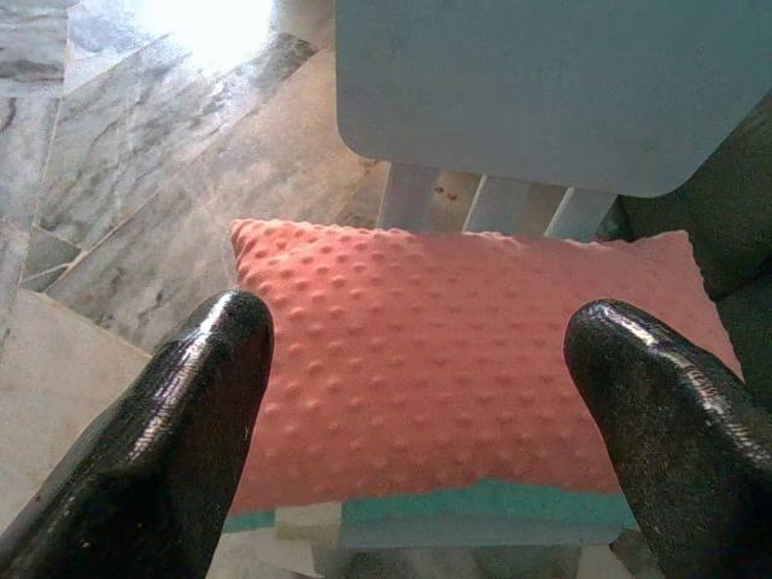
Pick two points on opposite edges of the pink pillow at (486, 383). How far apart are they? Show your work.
Real size ≈ 20.7 cm
Edge pixels: (486, 234), (486, 477)
Size in pixels = 477 - 234 = 243 px
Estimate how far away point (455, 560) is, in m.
0.733
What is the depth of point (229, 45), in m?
1.185
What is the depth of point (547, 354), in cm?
36.0
